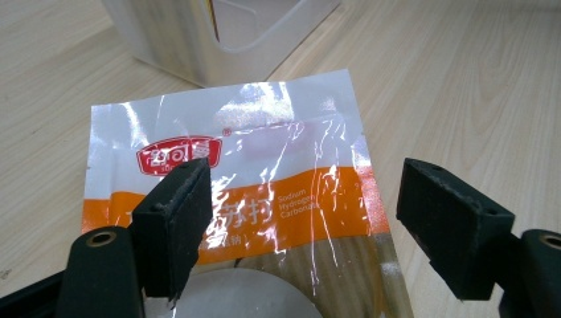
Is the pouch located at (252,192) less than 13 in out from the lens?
yes
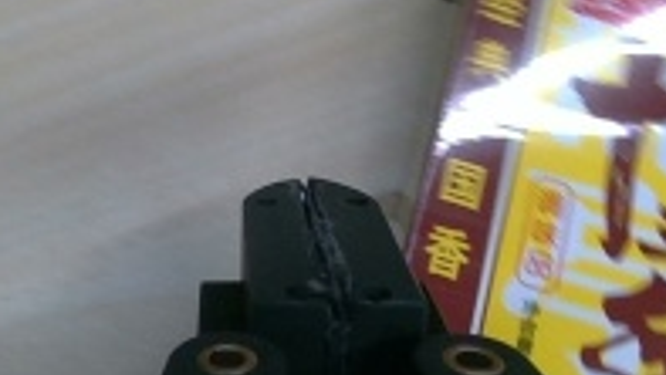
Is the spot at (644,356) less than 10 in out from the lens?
yes
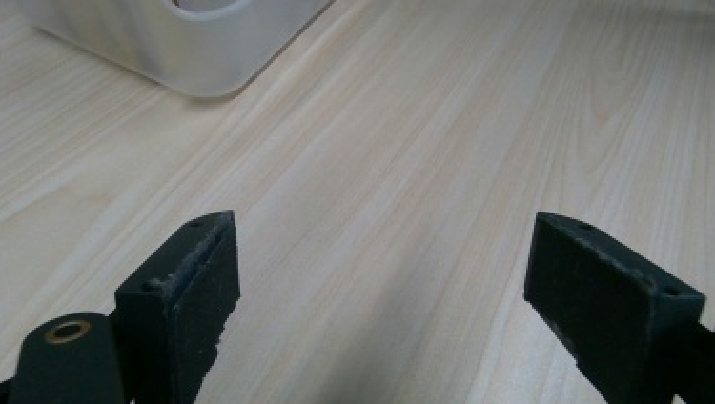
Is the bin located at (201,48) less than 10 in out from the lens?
yes
